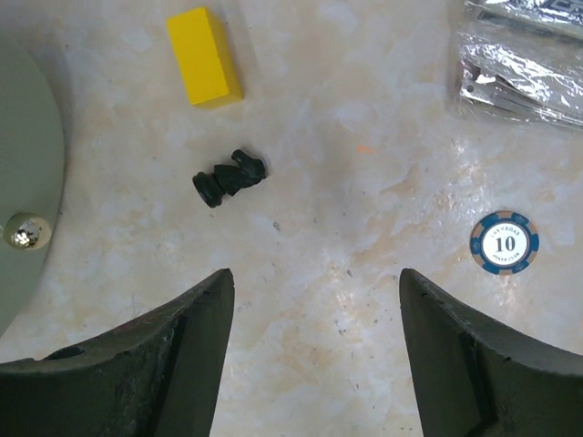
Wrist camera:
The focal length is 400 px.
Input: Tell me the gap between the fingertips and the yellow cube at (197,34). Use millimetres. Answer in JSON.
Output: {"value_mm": 159}
